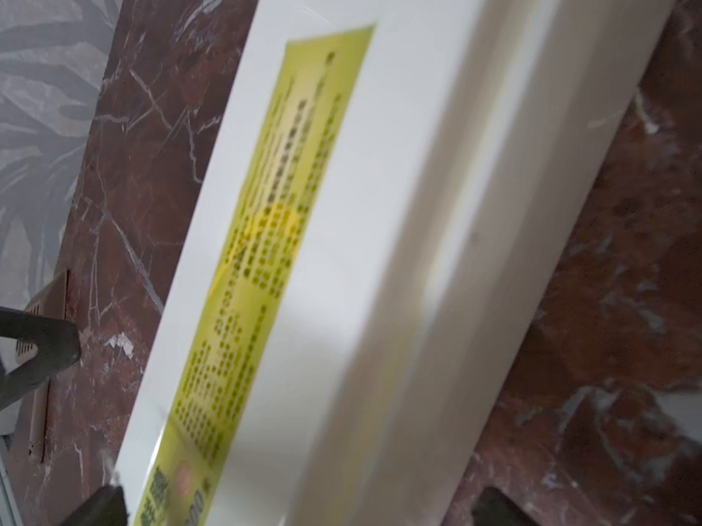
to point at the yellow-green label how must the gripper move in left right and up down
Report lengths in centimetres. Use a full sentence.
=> Aligning the claw with the yellow-green label in the gripper frame takes 0.5 cm right and 9.1 cm up.
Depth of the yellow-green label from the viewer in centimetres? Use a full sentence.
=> The camera is separated from the yellow-green label by 9.0 cm.
